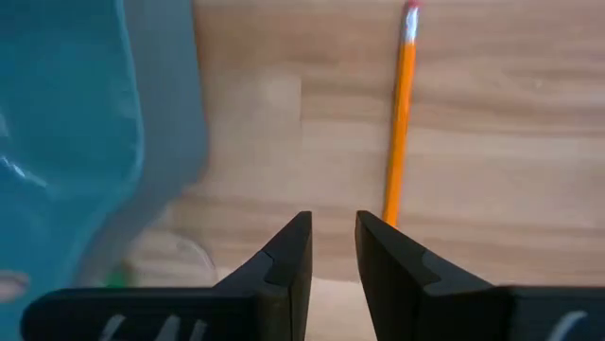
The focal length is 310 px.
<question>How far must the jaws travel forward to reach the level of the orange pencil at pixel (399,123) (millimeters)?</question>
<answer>70 millimeters</answer>
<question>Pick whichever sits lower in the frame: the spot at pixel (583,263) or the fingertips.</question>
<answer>The spot at pixel (583,263)</answer>
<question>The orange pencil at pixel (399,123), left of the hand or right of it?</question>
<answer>Right</answer>
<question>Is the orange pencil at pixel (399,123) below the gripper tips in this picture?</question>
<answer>No</answer>
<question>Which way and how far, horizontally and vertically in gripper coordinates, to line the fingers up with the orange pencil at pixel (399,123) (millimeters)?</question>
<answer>39 millimeters right / 21 millimeters up</answer>
